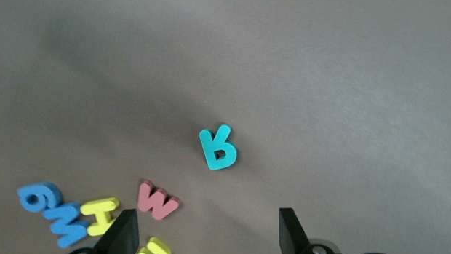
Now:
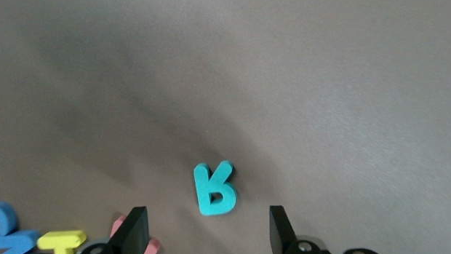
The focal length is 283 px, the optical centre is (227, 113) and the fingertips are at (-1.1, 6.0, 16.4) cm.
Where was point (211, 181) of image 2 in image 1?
[214, 141]
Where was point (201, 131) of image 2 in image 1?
[201, 101]
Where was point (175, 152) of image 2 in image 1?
[182, 121]
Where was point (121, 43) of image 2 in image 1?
[126, 37]
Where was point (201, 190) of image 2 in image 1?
[207, 149]
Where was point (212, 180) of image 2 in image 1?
[215, 141]
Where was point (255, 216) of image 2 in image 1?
[254, 168]
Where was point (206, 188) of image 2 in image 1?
[211, 148]
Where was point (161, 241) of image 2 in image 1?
[180, 198]
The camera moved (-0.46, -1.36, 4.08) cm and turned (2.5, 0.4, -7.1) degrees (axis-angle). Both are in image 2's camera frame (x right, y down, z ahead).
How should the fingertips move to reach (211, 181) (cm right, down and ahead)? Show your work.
Same point in image 1: (214, 141)
Lens distortion: small
Corrected for the turn = (214, 141) rotated by (-2.5, -0.4, 7.1) degrees = (208, 152)
Shift in y = 152 - 181 = -29 px
Pixels from centre = 152 - 113 = 39 px
Depth = (focal length * move down - pixels from centre * move ahead) / shift = (283 * (-1.36) - 39 * 4.08) / (-29) = (-384.88 - 159.12) / (-29) = -544 / (-29) = 18.8 cm
Right of the camera = (x - centre x) * depth / focal length = (211 - 227) * 18.8 / 283 = -1.1 cm
Down from the camera = (y - centre y) * depth / focal length = (181 - 113) * 18.8 / 283 = 4.5 cm
Offset = (right, down, depth) - fingertips = (-1.1, 4.5, 18.8) - (-1.1, 6.0, 16.4) = (0.0, -1.5, 2.4) cm
Between the fingers? no
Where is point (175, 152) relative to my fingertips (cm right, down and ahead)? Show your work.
Same point in image 1: (182, 121)
Lens distortion: small
Corrected for the turn = (182, 121) rotated by (-2.5, -0.4, 7.1) degrees = (178, 128)
Shift in y = 128 - 152 = -24 px
Pixels from centre = 128 - 113 = 15 px
Depth = (focal length * move down - pixels from centre * move ahead) / shift = (283 * (-1.36) - 15 * 4.08) / (-24) = (-384.88 - 61.2) / (-24) = -446.08 / (-24) = 18.6 cm
Right of the camera = (x - centre x) * depth / focal length = (175 - 227) * 18.6 / 283 = -3.4 cm
Down from the camera = (y - centre y) * depth / focal length = (152 - 113) * 18.6 / 283 = 2.6 cm
Offset = (right, down, depth) - fingertips = (-3.4, 2.6, 18.6) - (-1.1, 6.0, 16.4) = (-2.3, -3.4, 2.2) cm
Between the fingers? no
